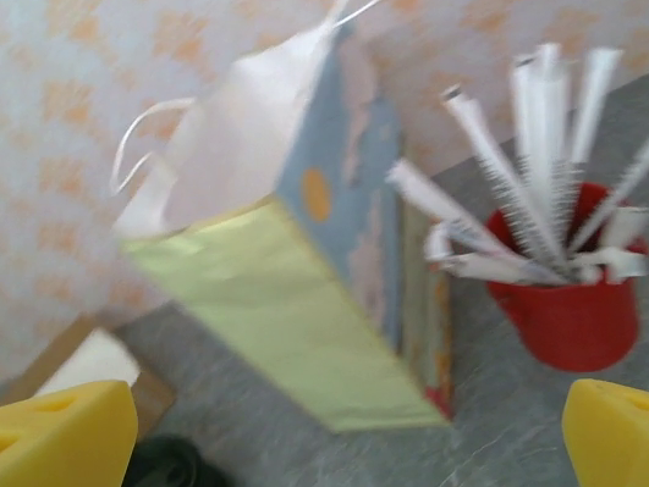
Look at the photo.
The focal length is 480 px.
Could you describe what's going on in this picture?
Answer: A paper gift bag in pale yellow and blue, with white handles, sits on a grey surface against a wall with an orange floral pattern. To its right is a red cup-like container filled with white paper strips or rolls, and part of a brown cardboard item and a dark object show at the lower left. Yellow gripper fingers poke in at the bottom corners, and the view is tilted and a bit blurry.
depth check: the spot at 568,387 beyond the spot at 82,186?
Answer: no
distance from camera to the spot at 67,18? Roughly is fine. Write numbers in words.
Answer: eighteen inches
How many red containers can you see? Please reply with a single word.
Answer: One
Length of the straight line joining the spot at 67,18 and the bag at 318,286? Roughly is fine. Write numbers in words.
Answer: fifteen inches
Which one is closer to the lens, the bag at 318,286 or the spot at 632,129, in this image?
Answer: the bag at 318,286
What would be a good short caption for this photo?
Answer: Gift bag beside a red container of paper rolls
